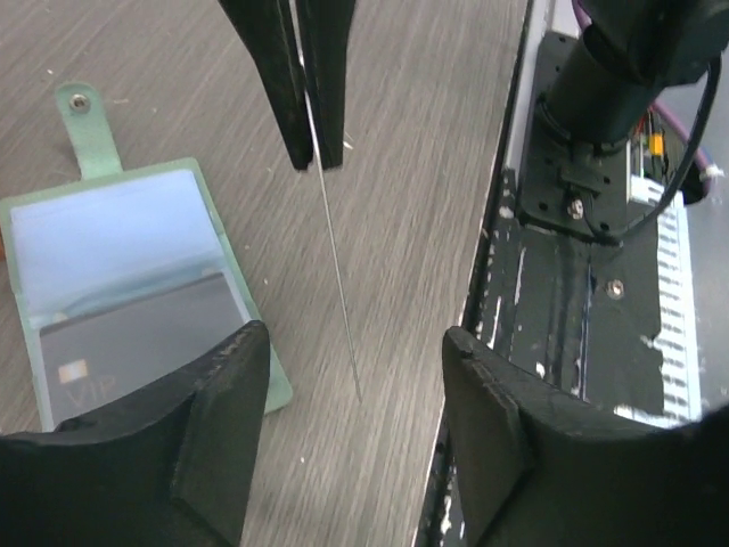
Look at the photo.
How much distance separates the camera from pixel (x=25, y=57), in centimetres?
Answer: The camera is 31.3 centimetres from pixel (x=25, y=57).
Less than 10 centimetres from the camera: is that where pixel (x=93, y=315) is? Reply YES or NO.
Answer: NO.
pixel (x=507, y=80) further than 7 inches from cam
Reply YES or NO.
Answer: YES.
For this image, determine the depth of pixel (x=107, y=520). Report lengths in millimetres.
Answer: 58 millimetres or so.
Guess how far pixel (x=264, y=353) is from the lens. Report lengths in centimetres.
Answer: That's 14.1 centimetres.
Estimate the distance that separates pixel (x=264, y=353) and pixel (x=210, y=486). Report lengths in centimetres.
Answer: Straight line: 5.3 centimetres.
